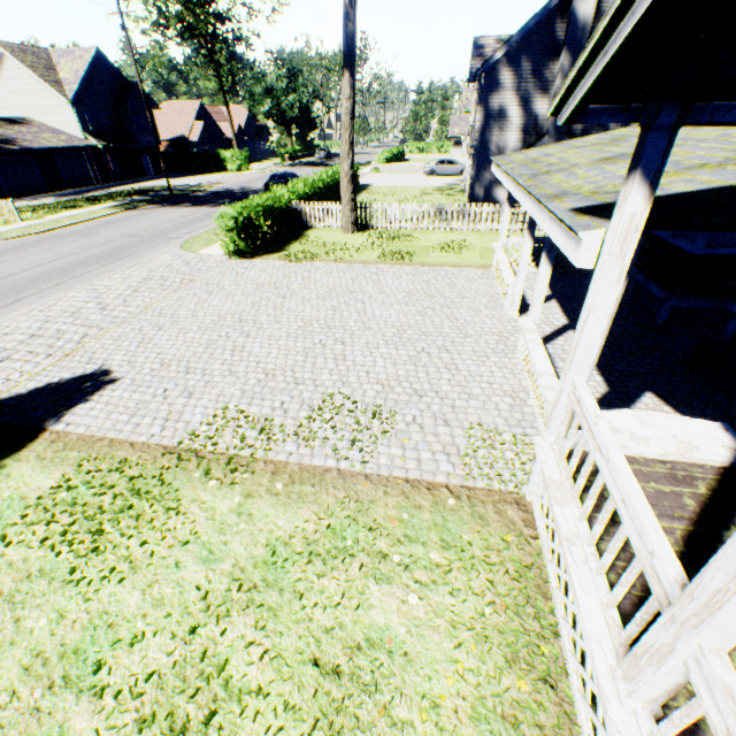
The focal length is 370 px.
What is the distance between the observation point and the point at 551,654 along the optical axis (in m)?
3.63

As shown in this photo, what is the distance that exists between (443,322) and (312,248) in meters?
8.64

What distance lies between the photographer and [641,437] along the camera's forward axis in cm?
459

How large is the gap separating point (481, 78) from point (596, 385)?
2247cm

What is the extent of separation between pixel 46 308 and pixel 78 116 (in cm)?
3655

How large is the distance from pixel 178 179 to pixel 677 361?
153 feet

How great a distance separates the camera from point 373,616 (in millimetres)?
3939

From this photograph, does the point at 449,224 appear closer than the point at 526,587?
No

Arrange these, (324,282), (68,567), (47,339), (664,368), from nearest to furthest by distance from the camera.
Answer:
(68,567) → (664,368) → (47,339) → (324,282)

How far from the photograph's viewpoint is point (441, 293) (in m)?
11.5

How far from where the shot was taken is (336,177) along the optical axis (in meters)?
25.7

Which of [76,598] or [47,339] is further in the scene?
[47,339]

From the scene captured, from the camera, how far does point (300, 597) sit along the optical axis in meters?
4.08

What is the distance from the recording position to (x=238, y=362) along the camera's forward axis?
8.30 meters

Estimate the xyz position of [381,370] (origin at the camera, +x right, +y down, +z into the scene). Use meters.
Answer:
(0.28, 0.06, 7.91)

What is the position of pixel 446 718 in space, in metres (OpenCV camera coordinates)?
(0.70, 3.10, 3.26)

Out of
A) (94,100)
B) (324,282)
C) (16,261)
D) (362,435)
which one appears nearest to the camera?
(362,435)

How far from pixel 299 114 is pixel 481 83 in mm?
51894

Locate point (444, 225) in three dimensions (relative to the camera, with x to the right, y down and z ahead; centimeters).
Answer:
(374, -695, 1800)

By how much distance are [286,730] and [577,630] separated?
2.77m

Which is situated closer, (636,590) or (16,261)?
(636,590)

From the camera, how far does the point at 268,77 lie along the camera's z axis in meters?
58.8

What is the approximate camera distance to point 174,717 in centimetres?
326
